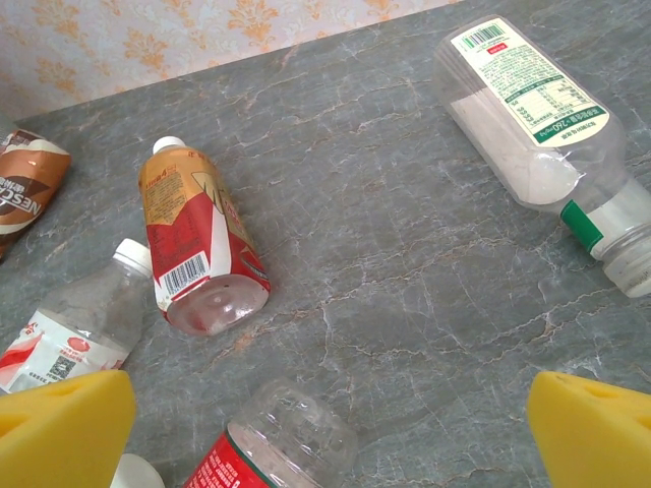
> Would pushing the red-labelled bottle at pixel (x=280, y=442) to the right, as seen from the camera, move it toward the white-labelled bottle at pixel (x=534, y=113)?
Yes.
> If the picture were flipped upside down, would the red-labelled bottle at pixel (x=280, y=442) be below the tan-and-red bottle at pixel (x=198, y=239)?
No.
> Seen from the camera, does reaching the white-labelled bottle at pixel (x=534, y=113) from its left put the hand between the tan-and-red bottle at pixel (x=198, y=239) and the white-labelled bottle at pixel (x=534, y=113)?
Yes.
